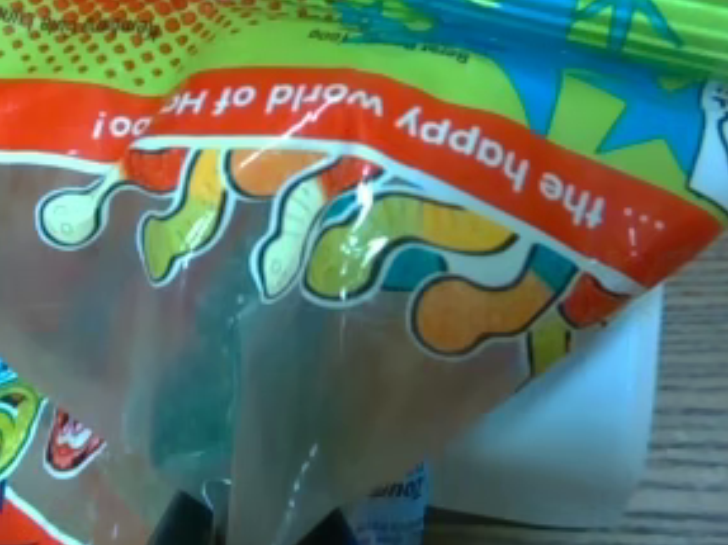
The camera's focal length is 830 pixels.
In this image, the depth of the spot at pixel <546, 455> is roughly 15 cm.
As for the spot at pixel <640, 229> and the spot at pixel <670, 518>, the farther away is the spot at pixel <670, 518>.
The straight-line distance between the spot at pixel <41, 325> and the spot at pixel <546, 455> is 9 cm.
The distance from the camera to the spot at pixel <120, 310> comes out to 9 cm.
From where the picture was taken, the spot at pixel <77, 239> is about 9 cm away.
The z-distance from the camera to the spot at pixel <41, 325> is 10 cm.
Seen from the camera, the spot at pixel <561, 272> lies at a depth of 9 cm.
